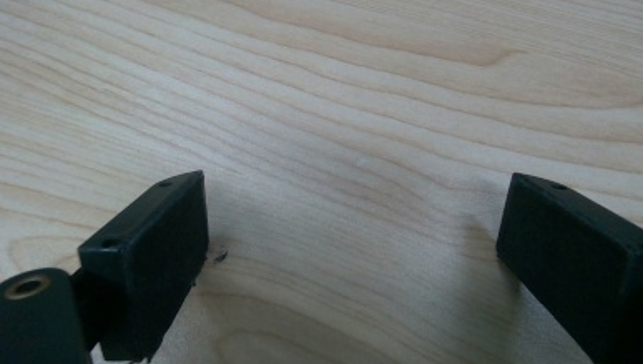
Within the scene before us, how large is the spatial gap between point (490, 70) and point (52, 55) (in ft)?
0.541

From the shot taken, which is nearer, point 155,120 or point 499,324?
point 499,324

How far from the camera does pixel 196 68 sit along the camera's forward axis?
13.2cm

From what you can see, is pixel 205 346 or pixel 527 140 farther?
pixel 527 140

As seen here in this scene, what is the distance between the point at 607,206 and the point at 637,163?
0.021 meters

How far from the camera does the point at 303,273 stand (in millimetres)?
99

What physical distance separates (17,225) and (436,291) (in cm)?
12.1

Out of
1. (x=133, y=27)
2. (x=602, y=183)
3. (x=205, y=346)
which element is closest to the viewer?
(x=205, y=346)

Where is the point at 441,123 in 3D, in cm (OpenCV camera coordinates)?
(4.0, -1.9, 12.1)

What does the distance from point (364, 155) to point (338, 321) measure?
0.050 metres

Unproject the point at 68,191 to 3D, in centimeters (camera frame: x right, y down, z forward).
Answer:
(-7.8, 0.3, 11.0)

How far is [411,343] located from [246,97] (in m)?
0.092

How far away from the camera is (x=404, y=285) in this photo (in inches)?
3.84

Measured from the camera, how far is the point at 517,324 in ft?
0.306

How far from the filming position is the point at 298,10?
145 mm

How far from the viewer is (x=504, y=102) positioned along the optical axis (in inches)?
4.91

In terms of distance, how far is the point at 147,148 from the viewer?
0.116 m

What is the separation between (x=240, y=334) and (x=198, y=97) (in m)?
0.080

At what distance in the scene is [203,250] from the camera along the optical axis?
0.097 metres

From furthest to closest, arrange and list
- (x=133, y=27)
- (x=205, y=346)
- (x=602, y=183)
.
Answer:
(x=133, y=27) → (x=602, y=183) → (x=205, y=346)

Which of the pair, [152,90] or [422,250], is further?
[152,90]

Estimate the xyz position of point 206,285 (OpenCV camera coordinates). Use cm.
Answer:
(-3.1, 2.8, 9.7)

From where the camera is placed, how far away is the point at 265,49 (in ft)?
0.447
